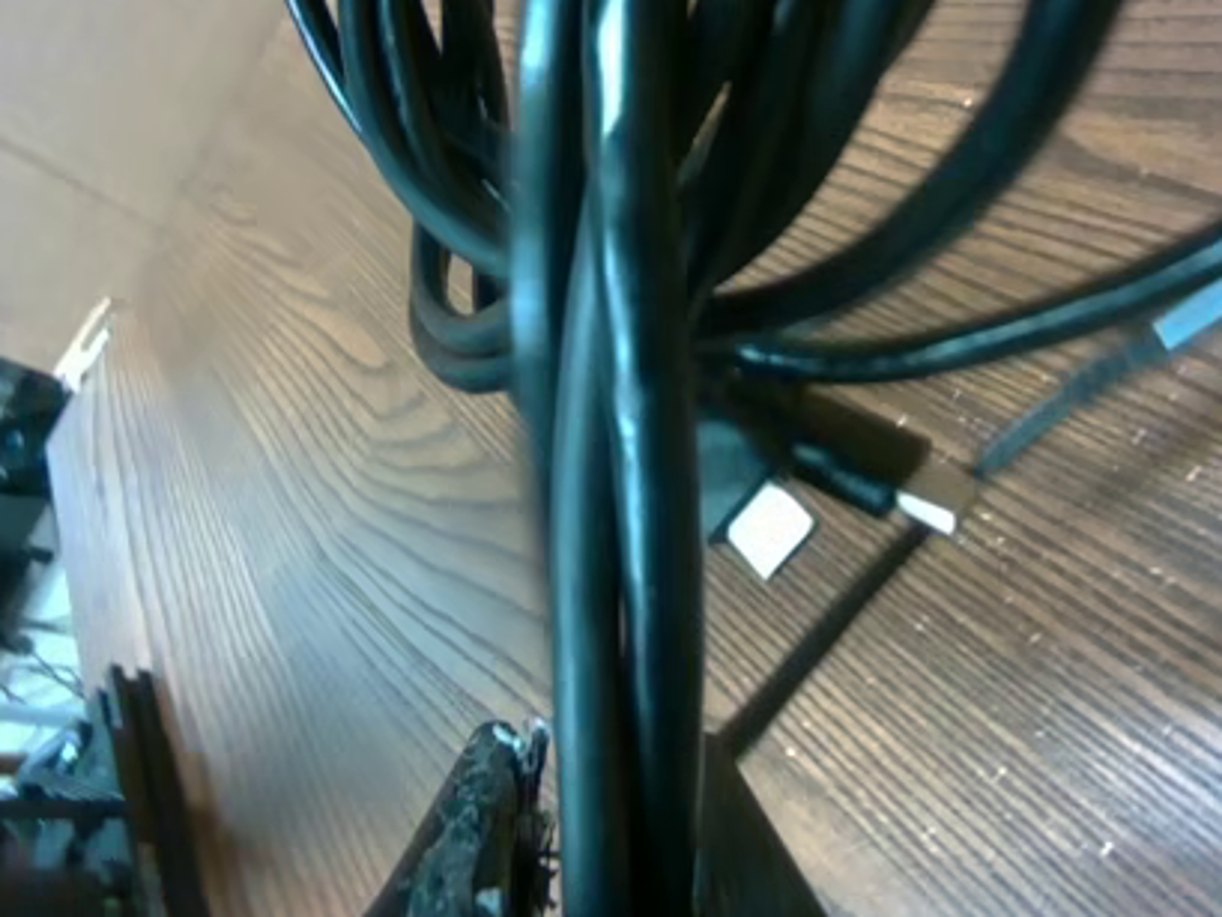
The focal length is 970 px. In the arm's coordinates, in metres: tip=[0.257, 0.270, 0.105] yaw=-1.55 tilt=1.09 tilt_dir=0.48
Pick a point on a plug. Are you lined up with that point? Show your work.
Plug: pixel (861, 467)
Going straight down, the gripper lands at: (1059, 860)
Gap right in the picture ≈ -0.029 m
Gap up in the picture ≈ 0.089 m
Picture right, in the arm's axes = (cos(yaw), sin(yaw)) = (cos(-1.55), sin(-1.55)) = (0.021, -1.000)
Picture up, in the arm's axes = (-sin(yaw), cos(yaw)) = (1.000, 0.021)
Move = gap right × picture right + gap up × picture up = -0.029 × (0.021, -1.000) + 0.089 × (1.000, 0.021) = (0.088, 0.031) m
Target = tip + move = (0.257, 0.270) + (0.088, 0.031) = (0.345, 0.301) m
Length of the move = √(0.088² + 0.031²) = 0.093 m
Lined up (within 0.02 m)? 0.093 ≥ 0.02, so no
